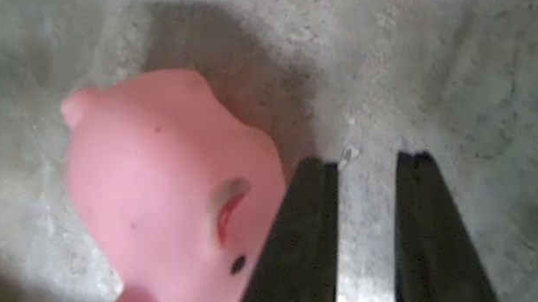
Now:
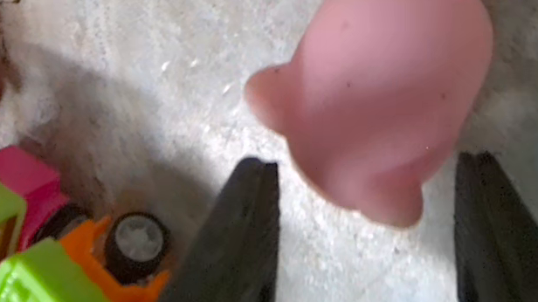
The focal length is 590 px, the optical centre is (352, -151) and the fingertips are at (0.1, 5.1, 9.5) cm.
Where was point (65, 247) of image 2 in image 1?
out of view
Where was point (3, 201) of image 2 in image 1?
out of view
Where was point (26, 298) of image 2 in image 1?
out of view
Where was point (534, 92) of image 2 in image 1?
[286, 126]
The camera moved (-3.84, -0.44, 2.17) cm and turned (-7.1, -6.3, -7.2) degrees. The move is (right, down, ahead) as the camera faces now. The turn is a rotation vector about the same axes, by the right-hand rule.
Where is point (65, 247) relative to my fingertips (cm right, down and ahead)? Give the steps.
Same point in image 1: out of view, so can't triangulate
Estimated depth ≈ 12.1 cm
Right of the camera ≈ -5.9 cm
Down from the camera ≈ 7.6 cm
Offset = (right, down, depth) − fingertips = (-5.9, 7.6, 12.1) − (0.1, 5.1, 9.5) = (-6.0, 2.5, 2.6) cm
Between the fingers? no
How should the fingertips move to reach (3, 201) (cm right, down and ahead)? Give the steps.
Same point in image 1: out of view, so can't triangulate
Estimated depth ≈ 12.1 cm
Right of the camera ≈ -7.2 cm
Down from the camera ≈ 6.8 cm
Offset = (right, down, depth) − fingertips = (-7.2, 6.8, 12.1) − (0.1, 5.1, 9.5) = (-7.3, 1.7, 2.6) cm
Between the fingers? no
